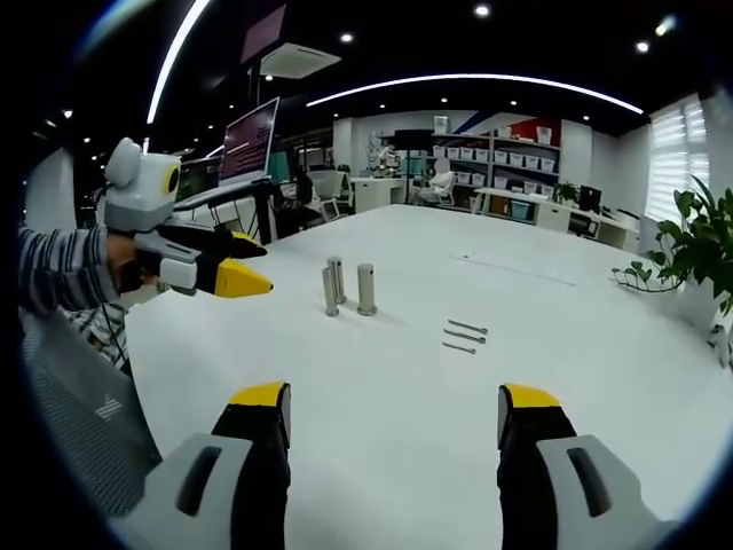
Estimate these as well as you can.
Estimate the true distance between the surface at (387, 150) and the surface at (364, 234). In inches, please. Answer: 175.2 inches
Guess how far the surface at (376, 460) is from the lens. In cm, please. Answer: 13.9 centimetres
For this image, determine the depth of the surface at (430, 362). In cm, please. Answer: 23.2 centimetres
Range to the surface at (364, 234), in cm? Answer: 65.6 centimetres
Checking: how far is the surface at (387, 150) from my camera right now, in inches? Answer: 171.8 inches
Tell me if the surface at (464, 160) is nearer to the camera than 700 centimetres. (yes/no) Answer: Yes
